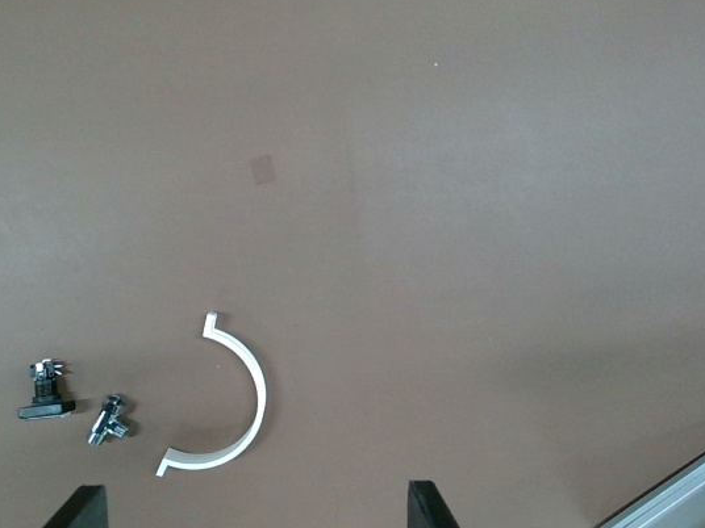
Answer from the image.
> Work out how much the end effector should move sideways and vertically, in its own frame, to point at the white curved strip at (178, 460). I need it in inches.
Left by 4.7 inches; down by 6.0 inches
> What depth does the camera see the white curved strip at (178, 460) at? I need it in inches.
About 22.7 inches
